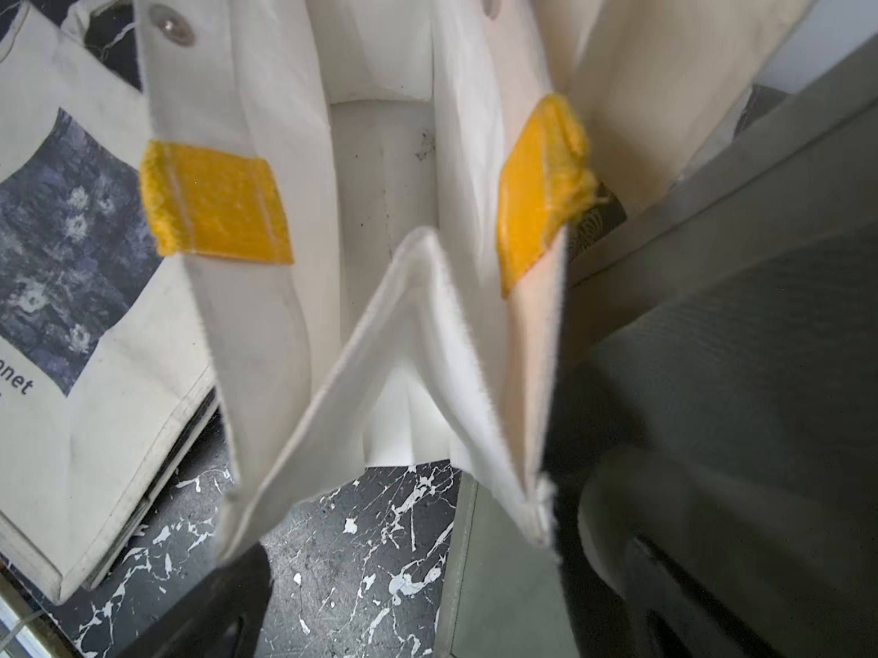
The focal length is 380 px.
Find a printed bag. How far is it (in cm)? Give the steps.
Location: (39, 233)
Endpoints: (68, 36), (68, 597)
Span in pixels = 597 - 36 = 561 px
Real span ≈ 42.9 cm
Distance from the camera = focal length * real span / span in pixels = 380 * 42.9 / 561 = 29.1 cm
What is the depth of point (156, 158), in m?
0.103
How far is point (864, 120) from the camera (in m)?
0.076
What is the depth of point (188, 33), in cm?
12.7
